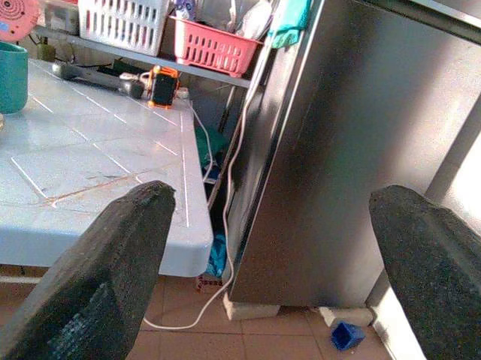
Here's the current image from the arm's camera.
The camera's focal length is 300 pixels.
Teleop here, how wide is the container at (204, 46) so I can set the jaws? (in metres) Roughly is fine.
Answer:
Somewhere near 0.12 m.
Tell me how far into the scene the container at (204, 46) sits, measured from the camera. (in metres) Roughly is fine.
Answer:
Approximately 0.91 m.
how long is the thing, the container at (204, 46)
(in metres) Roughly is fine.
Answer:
Looks like 0.24 m.
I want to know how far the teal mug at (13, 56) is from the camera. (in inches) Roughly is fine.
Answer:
I'd say 17 in.
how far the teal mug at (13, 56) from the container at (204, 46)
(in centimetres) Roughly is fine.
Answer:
The distance is about 58 cm.
